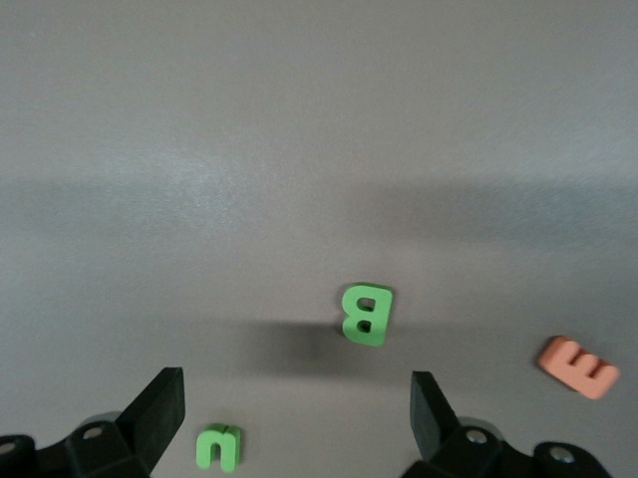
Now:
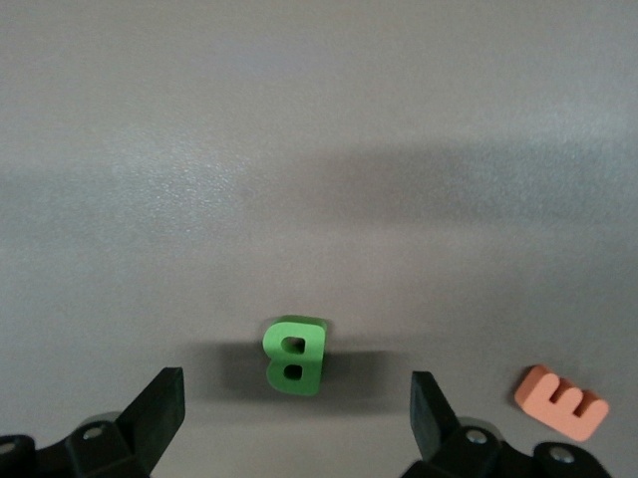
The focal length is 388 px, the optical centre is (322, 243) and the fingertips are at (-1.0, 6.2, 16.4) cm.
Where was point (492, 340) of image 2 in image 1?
[524, 315]
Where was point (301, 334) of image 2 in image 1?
[373, 295]
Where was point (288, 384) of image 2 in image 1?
[359, 336]
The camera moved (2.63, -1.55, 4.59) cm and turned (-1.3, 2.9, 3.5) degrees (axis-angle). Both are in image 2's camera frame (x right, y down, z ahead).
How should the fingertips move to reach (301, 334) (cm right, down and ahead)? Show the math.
In image 1: (373, 295)
Lens distortion: small
With the camera's turn undone = (373, 295) rotated by (1.3, -2.9, -3.5) degrees = (356, 283)
Parallax in x = 356 - 301 = 55 px
Pixels from centre = 356 - 322 = 34 px
Depth = (focal length * move right - pixels from centre * move ahead) / parallax = (388 * 2.63 - 34 * 4.59) / 55 = (1020.44 - 156.06) / 55 = 864.38 / 55 = 15.7 cm
Right of the camera = (x - centre x) * depth / focal length = (301 - 322) * 15.7 / 388 = -0.8 cm
Down from the camera = (y - centre y) * depth / focal length = (334 - 243) * 15.7 / 388 = 3.7 cm
Offset = (right, down, depth) - fingertips = (-0.8, 3.7, 15.7) - (-1.0, 6.2, 16.4) = (0.2, -2.5, -0.7) cm
If I closed now, would that point be between the fingertips? no
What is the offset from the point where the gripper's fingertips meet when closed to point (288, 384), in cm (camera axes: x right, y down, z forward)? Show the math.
In image 1: (359, 336)
Lens distortion: small
With the camera's turn undone = (359, 336) rotated by (1.3, -2.9, -3.5) degrees = (344, 325)
Parallax in y = 325 - 384 = -59 px
Pixels from centre = 325 - 243 = 82 px
Depth = (focal length * move down - pixels from centre * move ahead) / parallax = (388 * (-1.55) - 82 * 4.59) / (-59) = (-601.4 - 376.38) / (-59) = -977.78 / (-59) = 16.6 cm
Right of the camera = (x - centre x) * depth / focal length = (288 - 322) * 16.6 / 388 = -1.5 cm
Down from the camera = (y - centre y) * depth / focal length = (384 - 243) * 16.6 / 388 = 6.0 cm
Offset = (right, down, depth) - fingertips = (-1.5, 6.0, 16.6) - (-1.0, 6.2, 16.4) = (-0.5, -0.2, 0.2) cm
If I closed now, would that point be between the fingertips? yes
